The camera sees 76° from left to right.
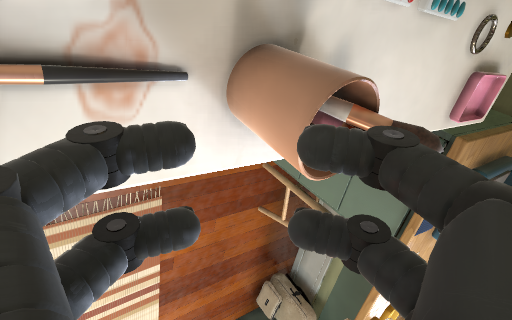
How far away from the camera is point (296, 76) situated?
0.720ft

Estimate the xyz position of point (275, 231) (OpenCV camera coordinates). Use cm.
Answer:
(11.7, 42.9, 195.0)

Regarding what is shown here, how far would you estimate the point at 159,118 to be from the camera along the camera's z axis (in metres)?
0.246

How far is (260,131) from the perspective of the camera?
0.246 meters

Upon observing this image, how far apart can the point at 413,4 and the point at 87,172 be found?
1.292 ft

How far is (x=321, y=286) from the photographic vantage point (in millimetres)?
2177

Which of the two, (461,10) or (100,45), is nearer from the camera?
(100,45)

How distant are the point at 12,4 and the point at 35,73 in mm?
34

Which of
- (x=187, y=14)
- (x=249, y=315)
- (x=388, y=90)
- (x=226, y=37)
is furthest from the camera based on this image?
(x=249, y=315)

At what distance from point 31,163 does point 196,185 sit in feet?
4.301

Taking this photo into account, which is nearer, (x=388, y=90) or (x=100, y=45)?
(x=100, y=45)

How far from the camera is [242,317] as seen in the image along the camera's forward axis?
2250mm

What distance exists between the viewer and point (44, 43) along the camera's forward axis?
18.0 cm

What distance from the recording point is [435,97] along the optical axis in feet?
1.702

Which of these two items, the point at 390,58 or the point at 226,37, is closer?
the point at 226,37

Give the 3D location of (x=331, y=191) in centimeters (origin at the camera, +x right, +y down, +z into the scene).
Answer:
(26.8, 11.2, 115.2)

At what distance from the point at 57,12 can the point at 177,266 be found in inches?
60.44

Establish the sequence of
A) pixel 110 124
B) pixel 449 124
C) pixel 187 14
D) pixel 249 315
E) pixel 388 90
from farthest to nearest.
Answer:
pixel 249 315 > pixel 449 124 > pixel 388 90 > pixel 187 14 > pixel 110 124

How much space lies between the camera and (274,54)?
24.8 centimetres

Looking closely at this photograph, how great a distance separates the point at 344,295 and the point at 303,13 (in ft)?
6.466

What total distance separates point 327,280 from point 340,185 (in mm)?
1241

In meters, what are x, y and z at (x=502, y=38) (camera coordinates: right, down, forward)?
(0.424, -0.209, 0.560)

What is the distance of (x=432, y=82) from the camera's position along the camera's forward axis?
486mm
